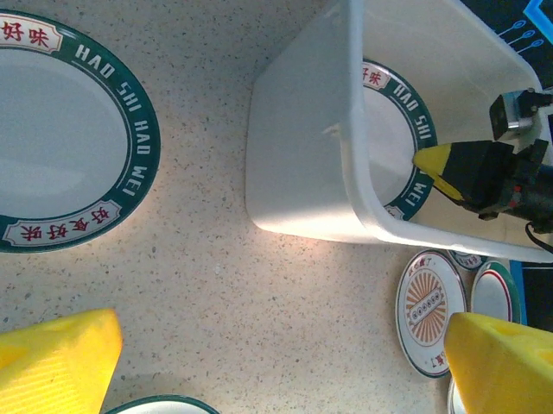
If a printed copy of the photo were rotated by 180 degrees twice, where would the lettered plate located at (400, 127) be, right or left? right
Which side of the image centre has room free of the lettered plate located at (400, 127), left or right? left
